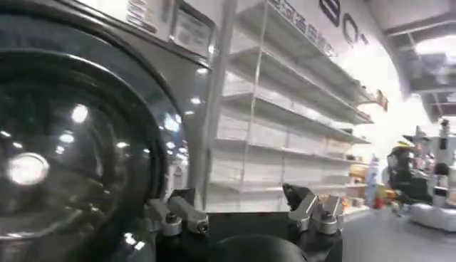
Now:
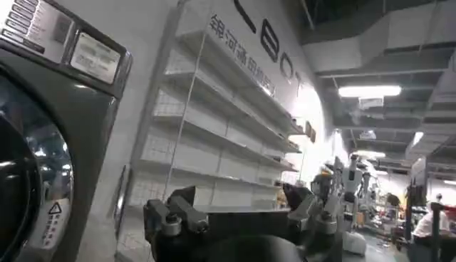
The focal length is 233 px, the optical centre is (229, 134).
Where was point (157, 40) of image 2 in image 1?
[218, 21]
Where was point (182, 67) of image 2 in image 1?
[245, 45]
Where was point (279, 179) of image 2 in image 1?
[351, 152]
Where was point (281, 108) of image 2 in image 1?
[348, 76]
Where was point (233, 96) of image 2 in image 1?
[295, 68]
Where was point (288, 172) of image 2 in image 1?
[360, 145]
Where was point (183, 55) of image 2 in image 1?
[244, 32]
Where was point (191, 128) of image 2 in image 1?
[260, 104]
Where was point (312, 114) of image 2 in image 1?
[382, 80]
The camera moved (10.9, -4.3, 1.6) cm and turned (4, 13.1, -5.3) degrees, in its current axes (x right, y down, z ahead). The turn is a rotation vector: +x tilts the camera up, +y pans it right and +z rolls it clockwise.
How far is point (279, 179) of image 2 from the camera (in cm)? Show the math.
Same point in image 1: (351, 152)
Lens distortion: small
With the camera's turn undone = (351, 152) rotated by (-4, -13.1, 5.3) degrees = (288, 174)
Shift in x = 288 − 279 = 9 px, too small to triangulate
Depth by eye ≈ 295.3 cm
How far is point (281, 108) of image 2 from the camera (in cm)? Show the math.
Same point in image 1: (348, 76)
Lens distortion: small
With the camera's turn undone = (348, 76) rotated by (-4, -13.1, 5.3) degrees = (289, 105)
Shift in x = 289 − 281 = 8 px, too small to triangulate
Depth by eye ≈ 230.4 cm
